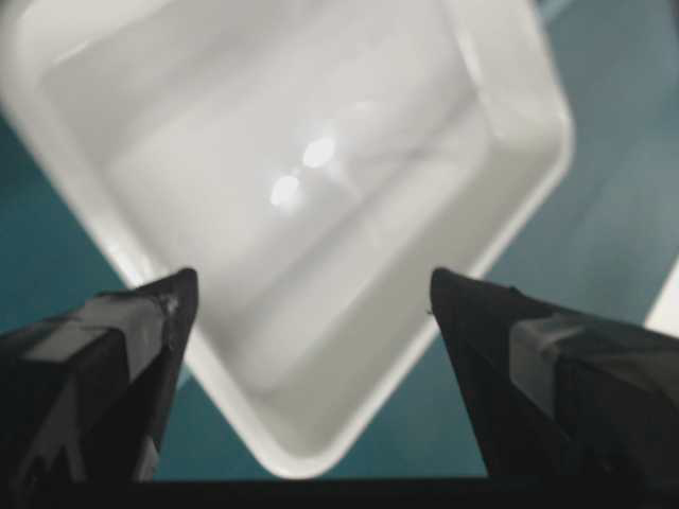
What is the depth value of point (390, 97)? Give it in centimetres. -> ~39.4 centimeters
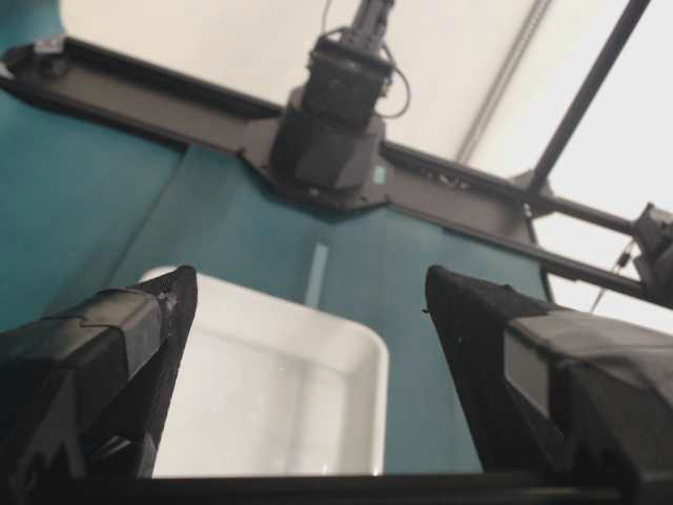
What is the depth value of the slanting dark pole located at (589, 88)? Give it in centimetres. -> ~94.0 centimeters
